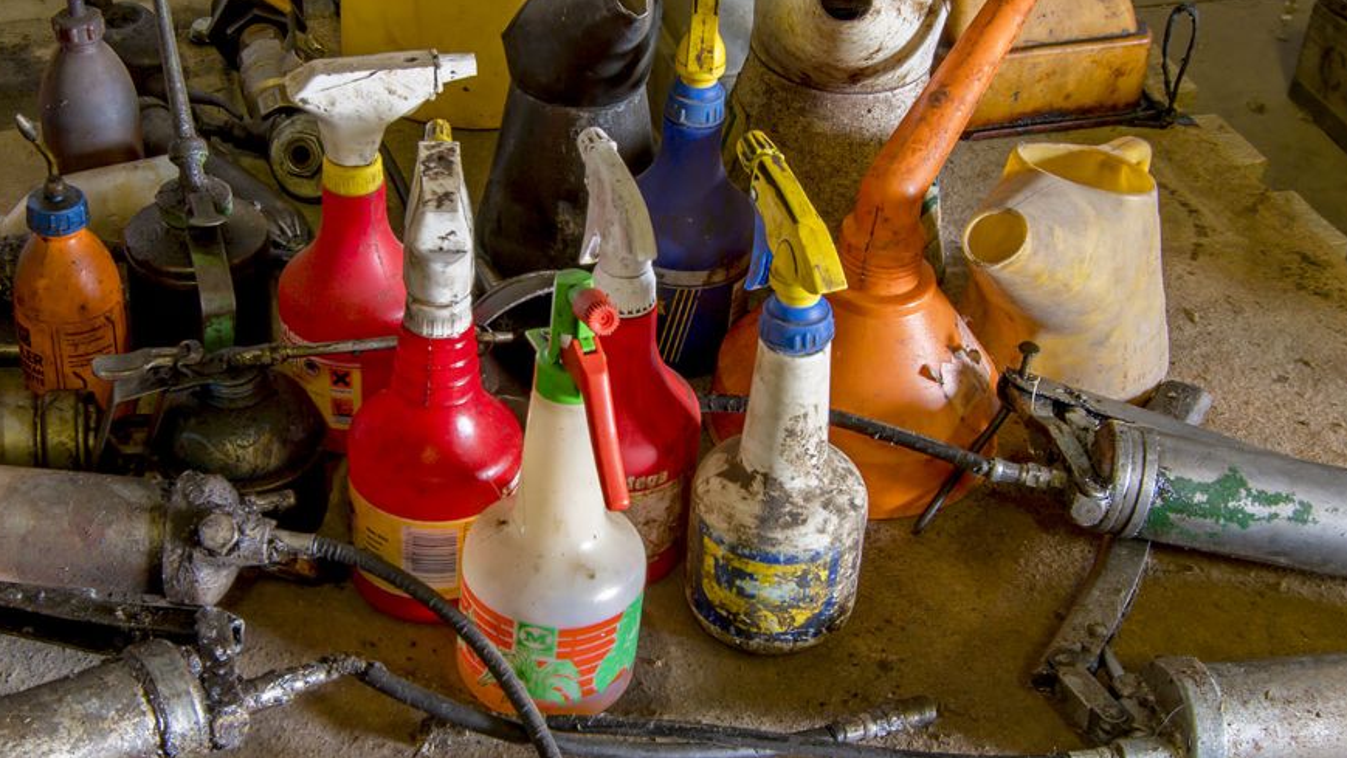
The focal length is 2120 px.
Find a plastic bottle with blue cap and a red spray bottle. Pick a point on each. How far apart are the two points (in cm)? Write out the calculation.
Plastic bottle with blue cap: at (782, 448), depth ≈ 88.4 cm
Red spray bottle: at (433, 400), depth ≈ 90.4 cm
Offset across the image ≈ 14.8 cm
Depth offset = 90.4 − 88.4 = 2.0 cm
Total distance = √(offset across the image² + depth offset²) = √(14.8² + 2.0²) = 14.9 cm
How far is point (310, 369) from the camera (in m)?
1.009
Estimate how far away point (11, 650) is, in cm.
94.4
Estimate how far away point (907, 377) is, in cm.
99.8
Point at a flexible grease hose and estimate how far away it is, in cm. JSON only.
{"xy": [713, 743], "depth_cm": 88.4}
